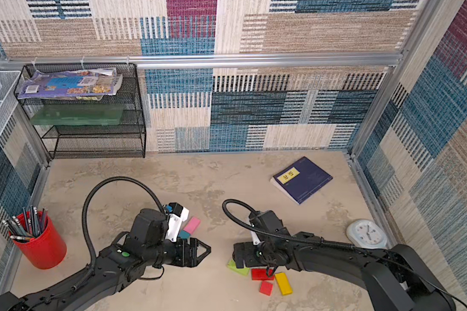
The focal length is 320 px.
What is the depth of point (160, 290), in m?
0.904
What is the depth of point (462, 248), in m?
0.794
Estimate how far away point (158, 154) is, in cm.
125.6
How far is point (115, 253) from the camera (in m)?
0.641
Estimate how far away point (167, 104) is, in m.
1.110
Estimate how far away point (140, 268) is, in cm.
64.8
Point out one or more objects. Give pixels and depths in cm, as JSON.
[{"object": "pink block", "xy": [193, 223], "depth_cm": 103.4}, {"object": "green tray in rack", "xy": [91, 115], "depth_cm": 102.9}, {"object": "colourful magazine on rack", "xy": [92, 83], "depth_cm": 84.0}, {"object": "red pen cup", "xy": [31, 232], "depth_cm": 90.3}, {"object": "black wire shelf rack", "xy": [77, 110], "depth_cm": 103.9}, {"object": "red small block", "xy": [266, 288], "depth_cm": 90.5}]
